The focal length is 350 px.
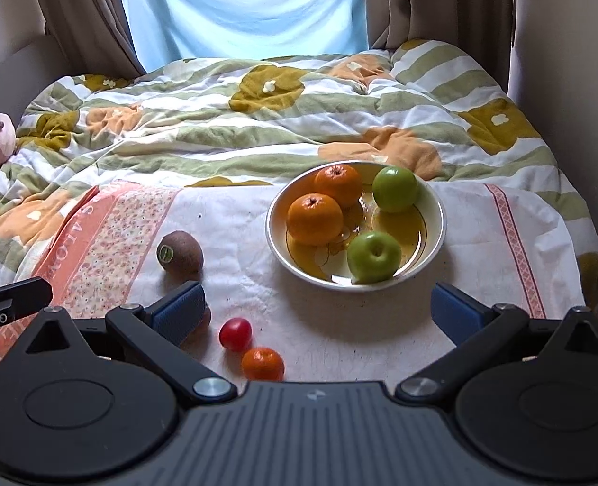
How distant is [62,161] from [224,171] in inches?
24.93

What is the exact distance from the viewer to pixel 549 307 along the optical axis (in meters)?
0.299

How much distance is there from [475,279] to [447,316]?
10.42 inches

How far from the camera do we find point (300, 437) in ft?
0.162

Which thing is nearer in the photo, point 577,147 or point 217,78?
point 577,147

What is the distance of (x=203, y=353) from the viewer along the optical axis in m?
0.332

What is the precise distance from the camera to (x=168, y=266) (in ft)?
1.245

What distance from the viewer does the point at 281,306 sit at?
1.180 feet

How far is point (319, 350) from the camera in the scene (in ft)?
1.056

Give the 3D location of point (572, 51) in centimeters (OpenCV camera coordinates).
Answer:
(82.1, -54.5, 70.1)

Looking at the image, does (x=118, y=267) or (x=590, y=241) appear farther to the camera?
(x=590, y=241)

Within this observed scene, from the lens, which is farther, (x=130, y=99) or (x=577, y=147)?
(x=130, y=99)

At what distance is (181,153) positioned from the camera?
0.929 metres

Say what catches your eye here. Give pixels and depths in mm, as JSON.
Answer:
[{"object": "sticker", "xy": [166, 253], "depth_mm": 379}, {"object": "small red fruit", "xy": [236, 334], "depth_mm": 320}, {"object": "cloth", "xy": [475, 257], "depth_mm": 362}, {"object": "small orange fruit", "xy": [263, 363], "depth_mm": 290}, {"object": "cream bowl", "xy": [436, 213], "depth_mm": 377}]

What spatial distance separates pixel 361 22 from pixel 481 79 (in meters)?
0.695

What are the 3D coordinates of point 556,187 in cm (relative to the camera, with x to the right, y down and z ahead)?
(53.3, -10.1, 58.5)

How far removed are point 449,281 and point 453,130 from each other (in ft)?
1.896

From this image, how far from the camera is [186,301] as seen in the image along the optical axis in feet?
0.389
